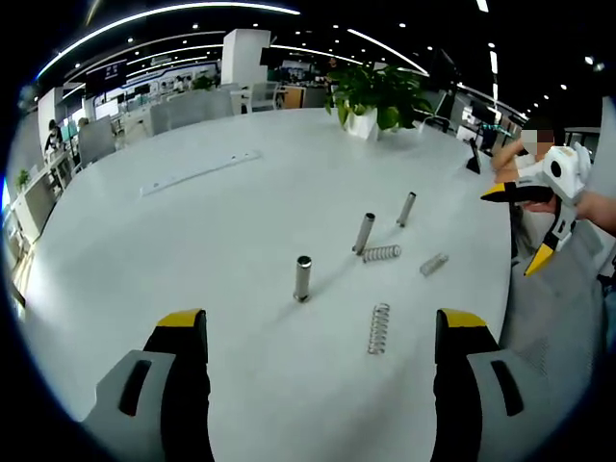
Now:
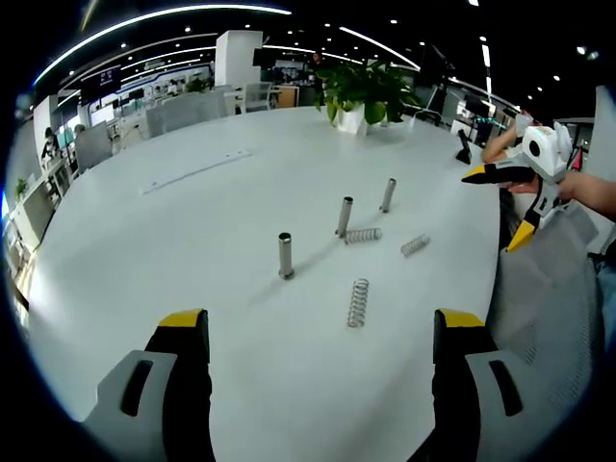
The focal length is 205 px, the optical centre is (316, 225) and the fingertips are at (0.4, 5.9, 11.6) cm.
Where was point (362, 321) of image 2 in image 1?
[382, 348]
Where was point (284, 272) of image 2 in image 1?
[299, 295]
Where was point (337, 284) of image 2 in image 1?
[356, 306]
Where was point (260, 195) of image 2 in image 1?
[269, 204]
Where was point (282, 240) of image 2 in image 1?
[301, 264]
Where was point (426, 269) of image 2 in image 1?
[444, 289]
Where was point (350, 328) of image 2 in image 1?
[370, 355]
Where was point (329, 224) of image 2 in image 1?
[345, 239]
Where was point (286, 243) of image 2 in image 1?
[305, 268]
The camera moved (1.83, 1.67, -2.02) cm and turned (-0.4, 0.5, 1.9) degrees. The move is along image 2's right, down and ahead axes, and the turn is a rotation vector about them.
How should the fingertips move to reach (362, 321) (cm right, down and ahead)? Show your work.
In image 1: (382, 348)
Lens distortion: too large to triangulate
Estimated depth ~ 18.1 cm
Right of the camera ~ 4.5 cm
Down from the camera ~ 9.4 cm
Offset = (right, down, depth) - fingertips = (4.5, 9.4, 18.1) - (0.4, 5.9, 11.6) = (4.1, 3.5, 6.5) cm
Between the fingers? no
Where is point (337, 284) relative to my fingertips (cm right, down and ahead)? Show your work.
In image 1: (356, 306)
Lens distortion: too large to triangulate
Estimated depth ~ 21.3 cm
Right of the camera ~ 2.3 cm
Down from the camera ~ 6.4 cm
Offset = (right, down, depth) - fingertips = (2.3, 6.4, 21.3) - (0.4, 5.9, 11.6) = (1.9, 0.5, 9.7) cm
Between the fingers? no
